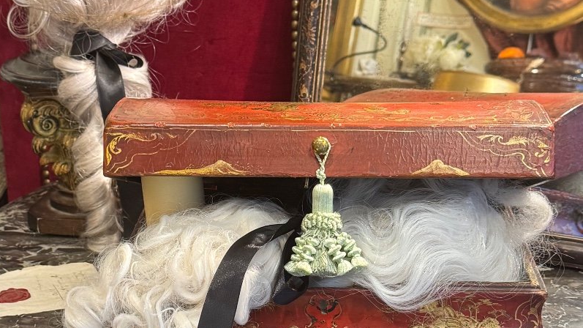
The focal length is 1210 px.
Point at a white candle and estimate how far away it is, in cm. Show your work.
Location: (170, 195)
Opposite edges: (144, 201), (202, 188)
Apparent size = sqrt((202 - 144)^2 + (201 - 188)^2) = 59 px
Physical size: about 4.6 cm
Depth = focal length * physical size / apparent size = 1210 * 4.6 / 59 = 94.3 cm
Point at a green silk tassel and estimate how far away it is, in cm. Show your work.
Location: (324, 232)
Opposite edges: (320, 137), (324, 276)
Apparent size = sqrt((324 - 320)^2 + (276 - 137)^2) = 139 px
Physical size: about 9.9 cm
Depth = focal length * physical size / apparent size = 1210 * 9.9 / 139 = 86.2 cm
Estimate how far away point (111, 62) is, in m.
1.060
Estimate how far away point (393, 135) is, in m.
0.854
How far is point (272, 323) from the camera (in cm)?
89.0
